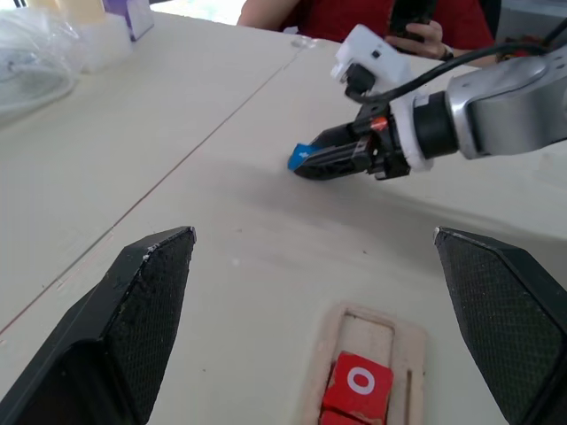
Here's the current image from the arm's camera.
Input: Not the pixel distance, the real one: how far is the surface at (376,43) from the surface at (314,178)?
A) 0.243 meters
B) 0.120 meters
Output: B
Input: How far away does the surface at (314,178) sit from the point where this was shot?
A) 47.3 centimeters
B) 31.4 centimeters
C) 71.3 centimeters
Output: B
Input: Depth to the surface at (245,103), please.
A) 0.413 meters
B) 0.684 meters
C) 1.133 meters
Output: A
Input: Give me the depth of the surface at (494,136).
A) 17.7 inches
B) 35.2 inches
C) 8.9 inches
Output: C
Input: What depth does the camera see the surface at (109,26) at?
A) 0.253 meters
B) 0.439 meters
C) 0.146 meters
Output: B
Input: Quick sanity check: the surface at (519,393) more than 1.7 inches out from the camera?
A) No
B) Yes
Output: B
